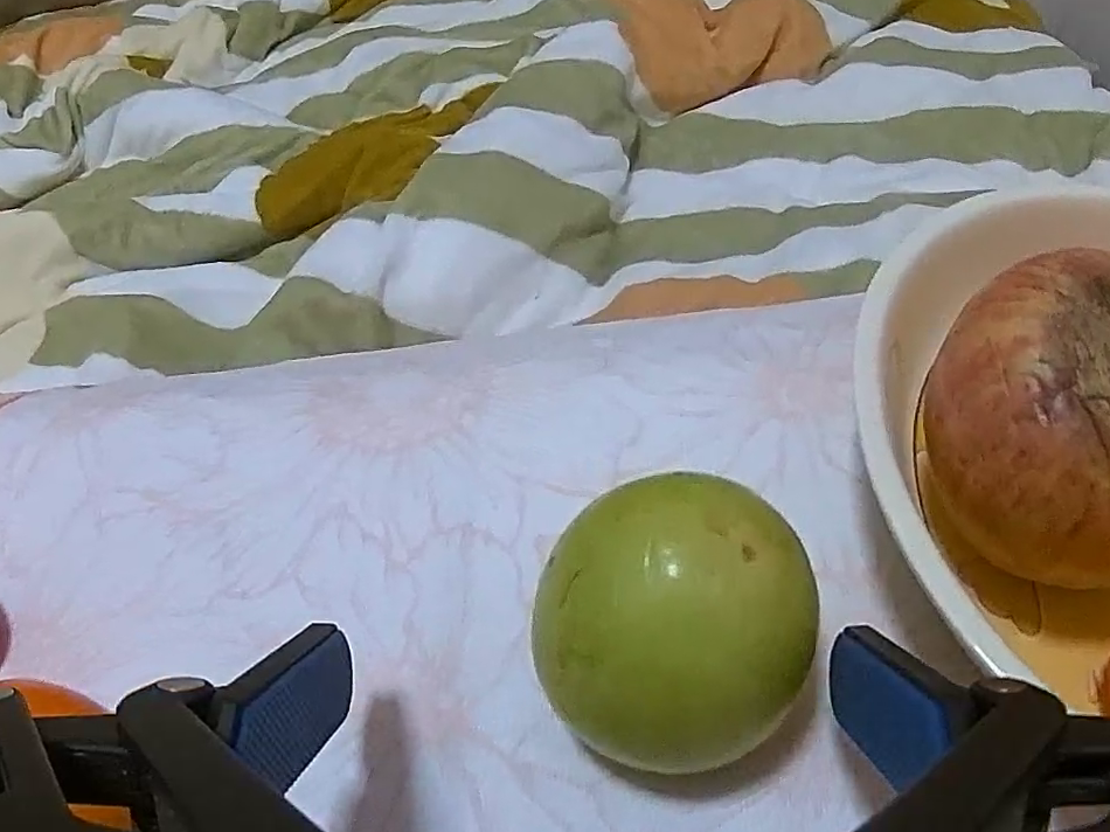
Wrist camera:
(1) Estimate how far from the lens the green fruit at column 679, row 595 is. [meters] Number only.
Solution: 0.137
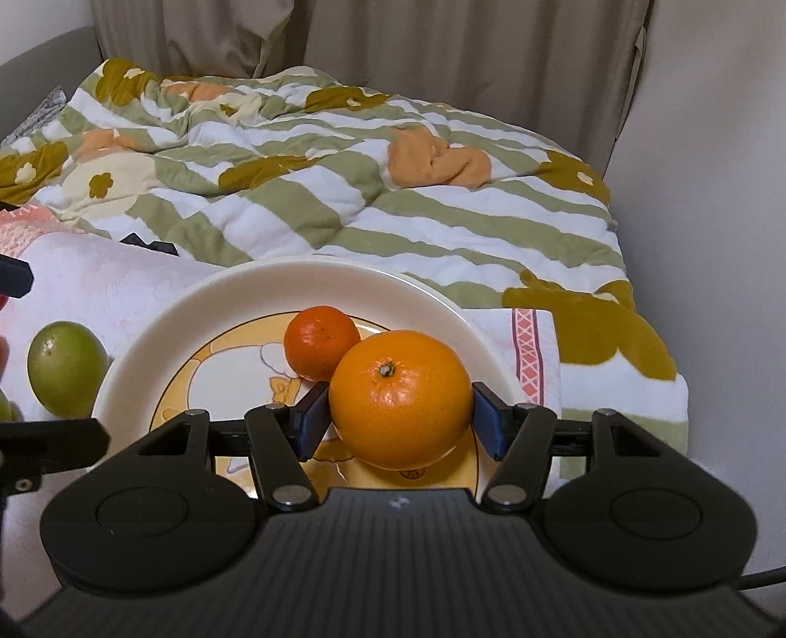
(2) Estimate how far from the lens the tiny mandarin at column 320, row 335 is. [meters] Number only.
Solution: 0.166
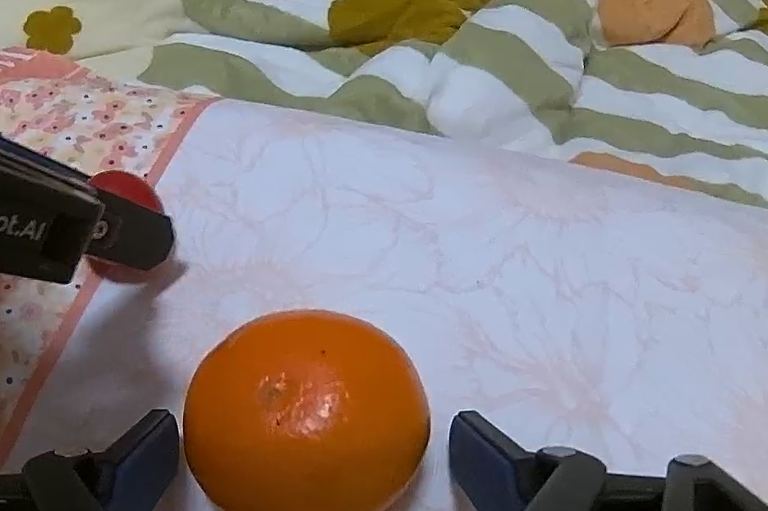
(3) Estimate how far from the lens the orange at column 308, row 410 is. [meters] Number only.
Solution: 0.114
